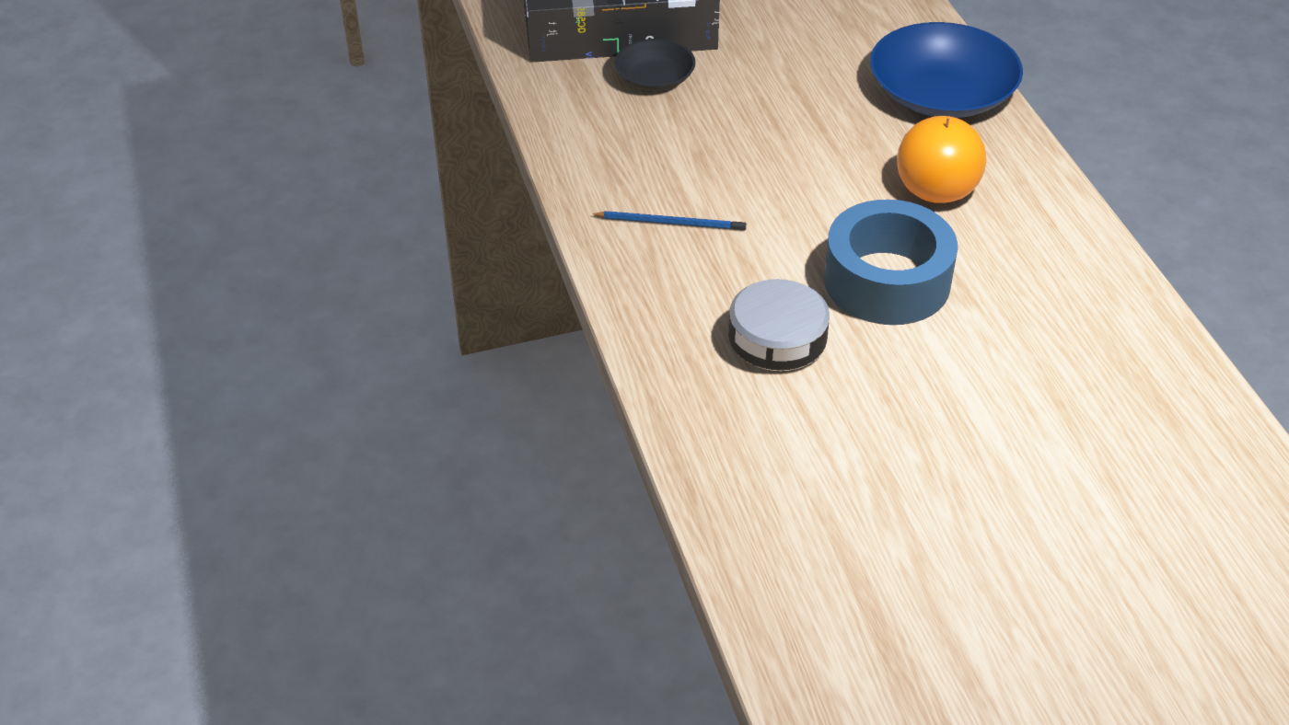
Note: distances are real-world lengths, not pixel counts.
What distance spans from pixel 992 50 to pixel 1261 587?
0.668 m

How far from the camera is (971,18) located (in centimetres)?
312.7

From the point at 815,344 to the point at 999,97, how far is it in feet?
1.362

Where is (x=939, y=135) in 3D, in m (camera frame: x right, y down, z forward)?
(0.269, -0.207, 1.467)

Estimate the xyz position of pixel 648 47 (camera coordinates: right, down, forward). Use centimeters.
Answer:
(0.4, -32.7, 166.8)

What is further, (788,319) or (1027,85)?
(1027,85)

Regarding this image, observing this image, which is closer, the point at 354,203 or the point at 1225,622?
the point at 1225,622

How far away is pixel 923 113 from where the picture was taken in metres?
1.584

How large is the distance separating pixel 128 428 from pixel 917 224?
55.34 inches

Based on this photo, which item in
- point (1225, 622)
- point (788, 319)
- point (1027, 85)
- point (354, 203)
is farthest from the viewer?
point (1027, 85)

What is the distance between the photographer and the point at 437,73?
211.5 centimetres

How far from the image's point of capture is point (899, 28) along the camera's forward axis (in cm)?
165.5

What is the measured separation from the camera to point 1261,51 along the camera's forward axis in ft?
9.995

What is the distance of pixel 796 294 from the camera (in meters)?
1.376

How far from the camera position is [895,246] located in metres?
1.458

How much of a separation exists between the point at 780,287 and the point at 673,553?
267 millimetres

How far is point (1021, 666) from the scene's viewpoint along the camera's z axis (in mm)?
1154
